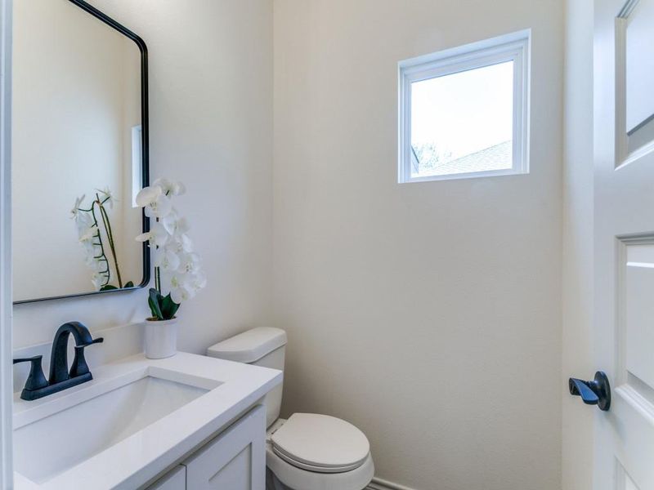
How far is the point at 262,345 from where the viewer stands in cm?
131

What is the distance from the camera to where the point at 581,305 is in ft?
3.25

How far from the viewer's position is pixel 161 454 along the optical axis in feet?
1.84

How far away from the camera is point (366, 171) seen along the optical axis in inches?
59.7

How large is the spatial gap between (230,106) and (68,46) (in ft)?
2.13

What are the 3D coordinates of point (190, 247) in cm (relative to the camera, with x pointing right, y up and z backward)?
(-45, -1, -101)

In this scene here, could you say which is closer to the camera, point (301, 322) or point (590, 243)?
point (590, 243)

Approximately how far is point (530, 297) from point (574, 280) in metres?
0.20

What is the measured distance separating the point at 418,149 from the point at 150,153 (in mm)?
1186

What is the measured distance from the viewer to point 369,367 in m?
1.52

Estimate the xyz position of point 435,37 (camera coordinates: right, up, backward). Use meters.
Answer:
(0.49, 0.93, -1.38)

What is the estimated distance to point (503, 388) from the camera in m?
1.27

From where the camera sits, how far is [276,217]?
1731 millimetres

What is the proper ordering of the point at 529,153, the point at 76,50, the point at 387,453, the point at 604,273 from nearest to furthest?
the point at 604,273 → the point at 76,50 → the point at 529,153 → the point at 387,453

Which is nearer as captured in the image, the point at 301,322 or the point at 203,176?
the point at 203,176

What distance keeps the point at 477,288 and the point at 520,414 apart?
52cm

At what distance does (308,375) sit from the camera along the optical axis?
1.65 metres

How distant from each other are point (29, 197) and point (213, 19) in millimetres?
1068

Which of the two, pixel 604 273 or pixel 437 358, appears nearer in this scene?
pixel 604 273

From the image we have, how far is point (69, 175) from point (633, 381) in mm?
1361

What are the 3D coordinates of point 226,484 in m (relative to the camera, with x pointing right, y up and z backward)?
(-0.24, -0.59, -0.75)

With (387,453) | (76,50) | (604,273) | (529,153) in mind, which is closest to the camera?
(604,273)

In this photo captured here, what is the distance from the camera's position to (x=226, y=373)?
914mm
